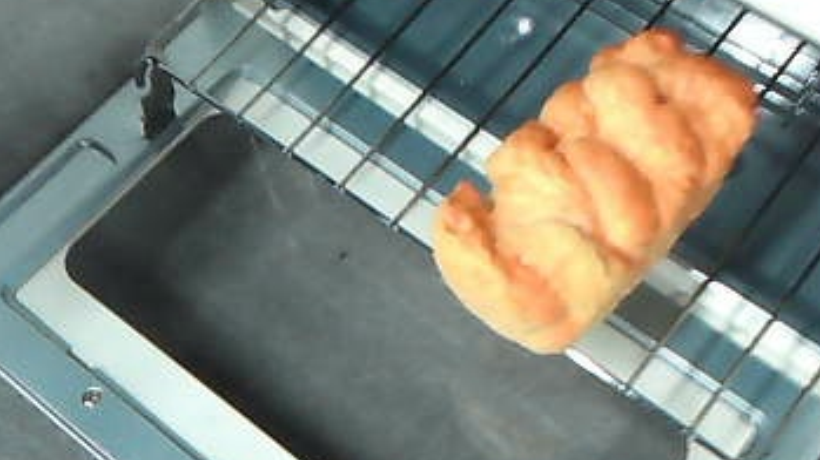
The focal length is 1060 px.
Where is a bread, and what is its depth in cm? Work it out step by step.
Location: (600, 179)
Opposite edges: (472, 309), (718, 63)
Size in the image = sqrt((718 - 472)^2 + (309 - 63)^2) = 348 px
True size ≈ 10.3 cm
Depth = focal length * true size / size in the image = 1060 * 10.3 / 348 = 31.4 cm
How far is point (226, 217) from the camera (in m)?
0.439
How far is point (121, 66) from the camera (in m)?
0.471
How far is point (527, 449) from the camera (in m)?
0.394
